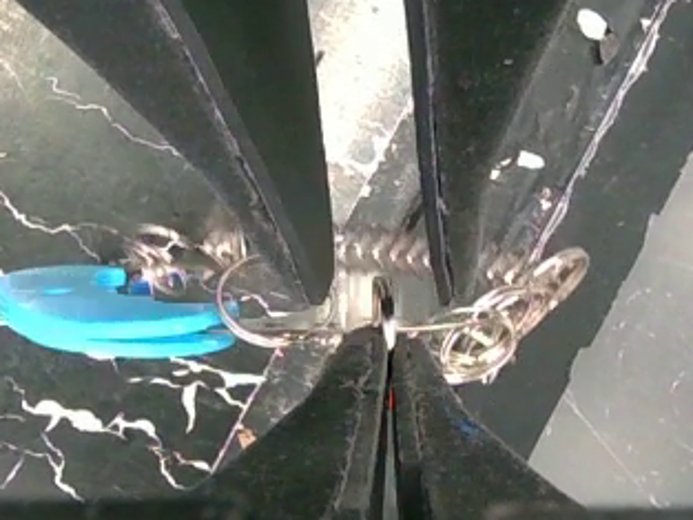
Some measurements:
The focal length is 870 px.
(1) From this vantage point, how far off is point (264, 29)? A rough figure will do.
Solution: roughly 116 mm
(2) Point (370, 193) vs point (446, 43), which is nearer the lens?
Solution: point (446, 43)
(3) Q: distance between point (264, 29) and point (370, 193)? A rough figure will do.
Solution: roughly 300 mm
